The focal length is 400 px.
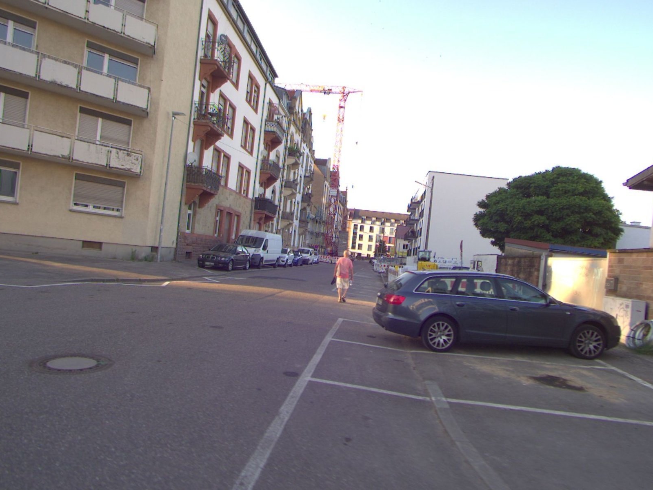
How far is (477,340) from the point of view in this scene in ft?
23.4

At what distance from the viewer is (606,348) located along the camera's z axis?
7385mm

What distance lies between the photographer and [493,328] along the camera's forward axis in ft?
23.4

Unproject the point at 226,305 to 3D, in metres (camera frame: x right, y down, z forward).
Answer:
(-2.39, 1.39, 9.69)

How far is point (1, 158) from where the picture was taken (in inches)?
648

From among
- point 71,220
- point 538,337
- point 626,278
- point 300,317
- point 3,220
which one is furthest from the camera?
point 71,220

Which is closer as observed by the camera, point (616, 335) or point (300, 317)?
point (616, 335)

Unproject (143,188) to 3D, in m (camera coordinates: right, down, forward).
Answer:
(-8.78, -2.61, 19.73)

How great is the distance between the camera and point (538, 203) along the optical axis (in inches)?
762

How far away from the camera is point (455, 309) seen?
23.3 feet

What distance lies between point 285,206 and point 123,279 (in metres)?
34.5

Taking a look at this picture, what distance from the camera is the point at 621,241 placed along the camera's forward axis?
68.0 ft

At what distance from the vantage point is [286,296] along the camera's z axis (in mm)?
12971

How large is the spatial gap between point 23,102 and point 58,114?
47.2 inches

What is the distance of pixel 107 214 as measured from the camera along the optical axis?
1888 centimetres

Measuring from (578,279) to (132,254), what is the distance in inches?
736

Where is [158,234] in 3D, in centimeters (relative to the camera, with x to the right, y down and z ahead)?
(-858, -47, 2102)

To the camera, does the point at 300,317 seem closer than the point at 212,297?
Yes

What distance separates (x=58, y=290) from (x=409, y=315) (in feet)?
26.6

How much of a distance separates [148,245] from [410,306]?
16613 millimetres

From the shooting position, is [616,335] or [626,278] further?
[626,278]

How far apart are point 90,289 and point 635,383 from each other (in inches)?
450

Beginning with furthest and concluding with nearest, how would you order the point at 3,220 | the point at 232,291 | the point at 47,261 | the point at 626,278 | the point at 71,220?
the point at 71,220 → the point at 3,220 → the point at 47,261 → the point at 232,291 → the point at 626,278
